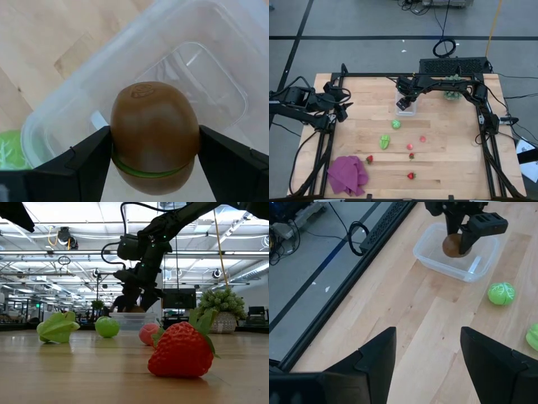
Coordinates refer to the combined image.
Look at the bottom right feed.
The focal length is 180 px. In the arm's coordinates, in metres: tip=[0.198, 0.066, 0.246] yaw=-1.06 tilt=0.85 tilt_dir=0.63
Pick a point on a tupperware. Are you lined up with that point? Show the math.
Tupperware: pixel (468, 266)
Where the gripper would land if lowered straight down: (438, 380)
Offset right in the image ≈ 0.088 m
Offset up in the image ≈ 0.253 m
Image right, in the arm's axes = (cos(yaw), sin(yaw)) = (cos(-1.06), sin(-1.06)) = (0.489, -0.872)
Image up, in the arm's axes = (-sin(yaw), cos(yaw)) = (0.872, 0.489)
Move = offset right · image right + offset up · image up = 0.088 · (0.489, -0.872) + 0.253 · (0.872, 0.489) = (0.264, 0.047) m
Target = tip + move = (0.198, 0.066) + (0.264, 0.047) = (0.462, 0.113) m
Distance to move = √(0.264² + 0.047²) = 0.268 m
Lined up (within 0.02 m)? 0.268 ≥ 0.02, so no
